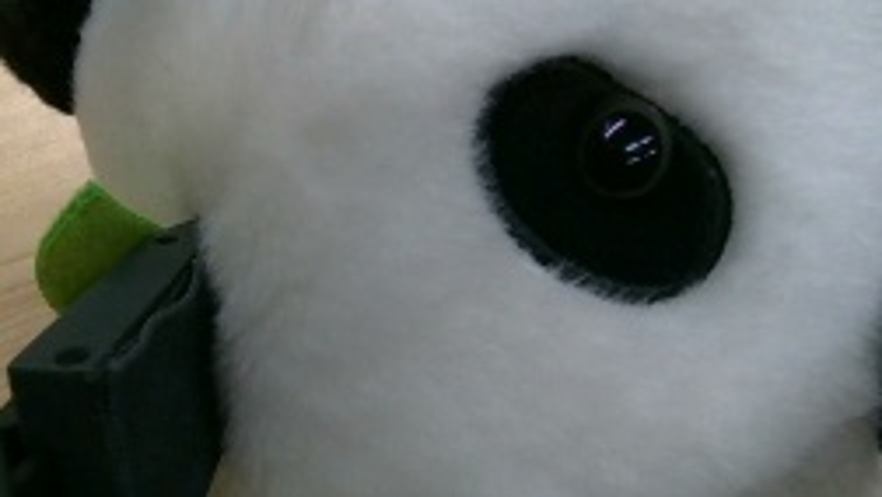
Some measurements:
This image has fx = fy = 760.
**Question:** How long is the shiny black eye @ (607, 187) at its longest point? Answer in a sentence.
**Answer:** Physically, the shiny black eye @ (607, 187) is about 26 millimetres in length.

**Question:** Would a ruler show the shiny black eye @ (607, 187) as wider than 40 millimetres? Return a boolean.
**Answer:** false

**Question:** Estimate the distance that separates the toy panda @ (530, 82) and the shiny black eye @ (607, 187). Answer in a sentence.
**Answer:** distance from the toy panda @ (530, 82) to the shiny black eye @ (607, 187) is roughly 12 millimetres

